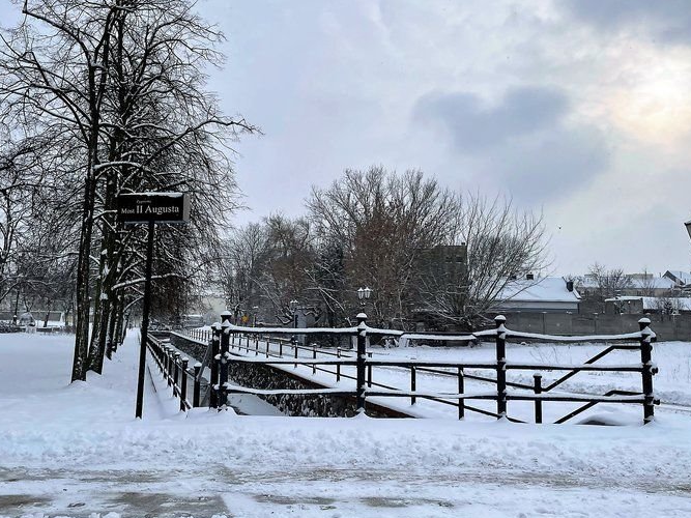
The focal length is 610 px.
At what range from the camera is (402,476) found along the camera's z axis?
6071mm

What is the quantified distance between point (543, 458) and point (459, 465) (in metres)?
0.99

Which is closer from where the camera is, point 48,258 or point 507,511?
point 507,511

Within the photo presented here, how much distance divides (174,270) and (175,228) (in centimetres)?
152

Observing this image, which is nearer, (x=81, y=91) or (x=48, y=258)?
(x=81, y=91)

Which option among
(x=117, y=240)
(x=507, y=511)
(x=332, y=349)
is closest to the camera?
(x=507, y=511)

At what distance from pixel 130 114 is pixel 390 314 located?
103 ft

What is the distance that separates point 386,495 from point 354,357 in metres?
16.9

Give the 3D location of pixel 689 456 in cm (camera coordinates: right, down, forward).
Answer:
(392, 225, 697)

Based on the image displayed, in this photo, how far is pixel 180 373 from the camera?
13.6m

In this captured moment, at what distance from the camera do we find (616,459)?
6.75 metres

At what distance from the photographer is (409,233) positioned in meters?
47.6

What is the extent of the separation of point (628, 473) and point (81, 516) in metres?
5.12

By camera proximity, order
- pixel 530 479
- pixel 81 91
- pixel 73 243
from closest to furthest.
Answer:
pixel 530 479, pixel 81 91, pixel 73 243

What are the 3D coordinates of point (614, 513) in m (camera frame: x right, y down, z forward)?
(2.07, 1.96, 4.73)

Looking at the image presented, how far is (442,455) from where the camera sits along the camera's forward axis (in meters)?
6.89

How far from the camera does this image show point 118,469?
20.3 feet

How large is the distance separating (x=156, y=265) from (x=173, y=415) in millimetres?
13378

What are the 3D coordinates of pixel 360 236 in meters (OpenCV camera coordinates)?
(1.13, -1.73, 47.49)

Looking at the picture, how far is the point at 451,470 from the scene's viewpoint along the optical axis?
20.8ft

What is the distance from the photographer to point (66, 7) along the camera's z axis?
14762 millimetres

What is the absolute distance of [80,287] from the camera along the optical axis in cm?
1527

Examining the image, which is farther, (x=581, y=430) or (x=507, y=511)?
(x=581, y=430)
